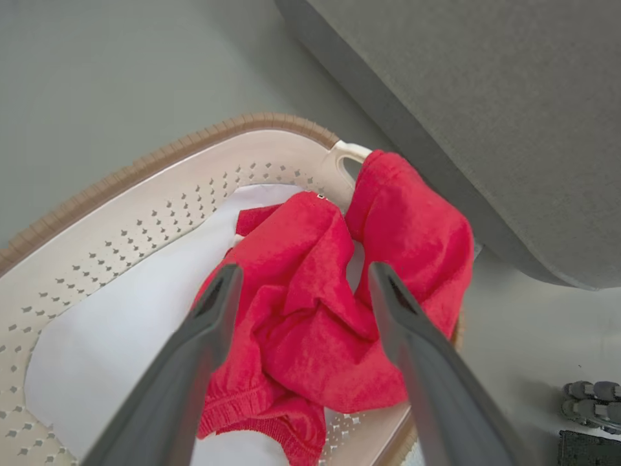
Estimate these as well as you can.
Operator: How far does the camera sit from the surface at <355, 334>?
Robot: 208 mm
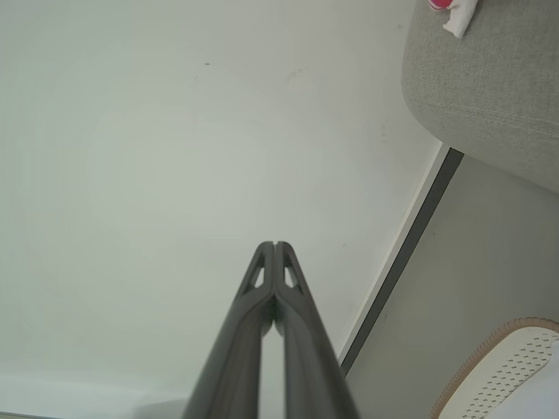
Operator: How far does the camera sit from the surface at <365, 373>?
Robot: 871 mm
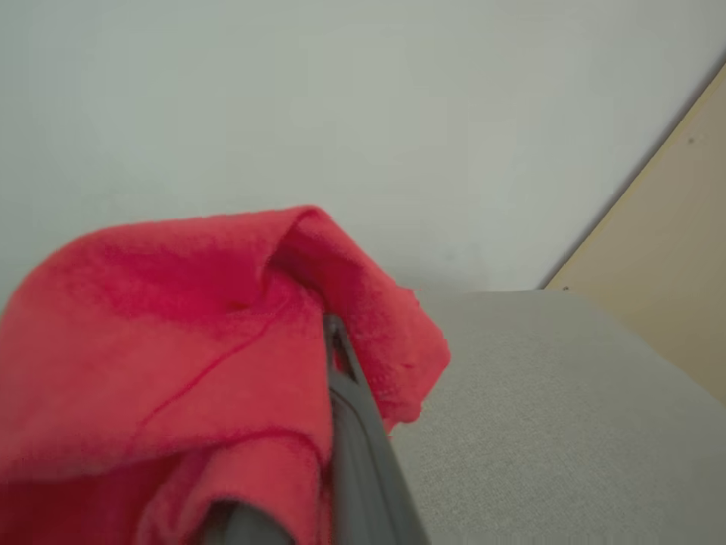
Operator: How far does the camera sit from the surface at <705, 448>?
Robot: 382 mm
